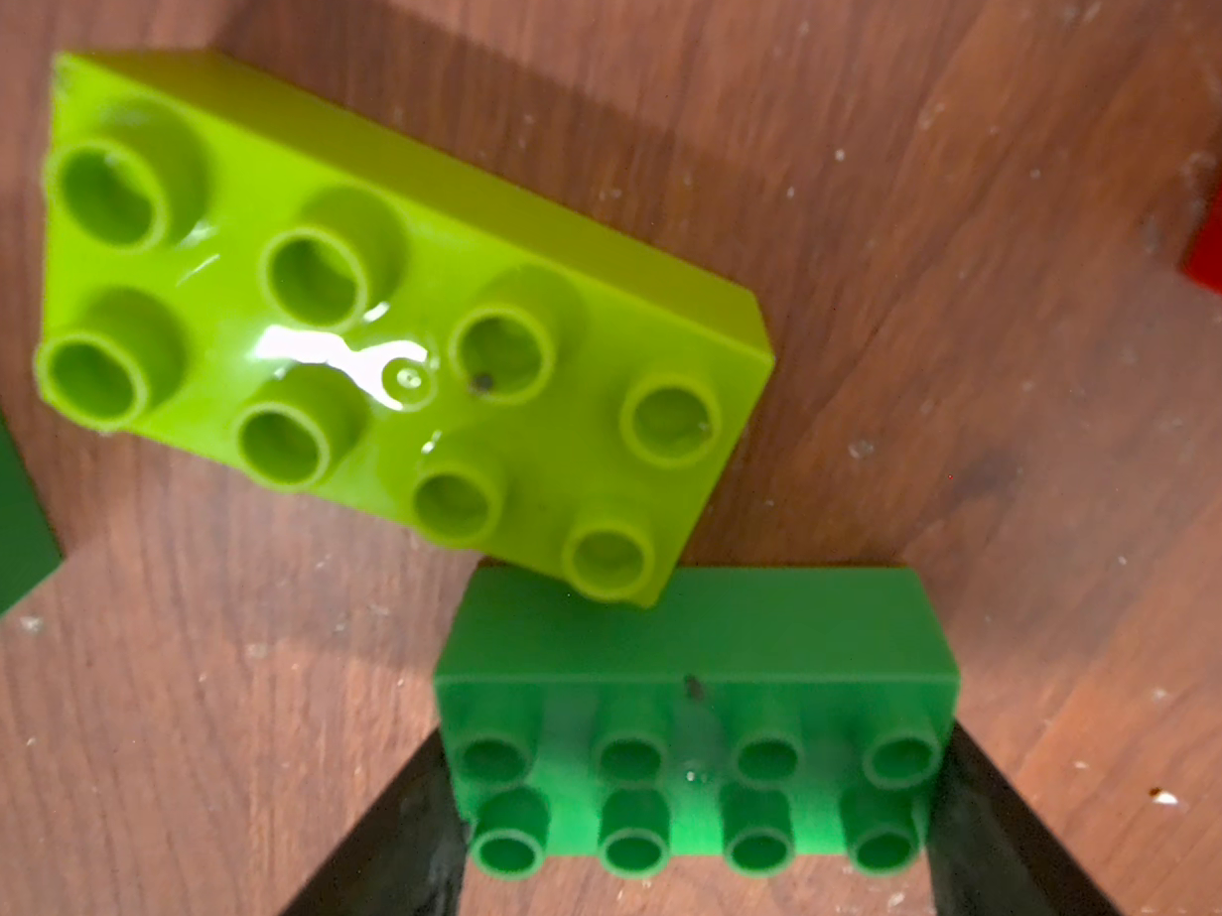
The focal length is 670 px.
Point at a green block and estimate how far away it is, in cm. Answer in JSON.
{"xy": [741, 722], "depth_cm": 8.2}
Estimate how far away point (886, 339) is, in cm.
8.5
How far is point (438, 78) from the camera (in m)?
0.071
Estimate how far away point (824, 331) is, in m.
0.084
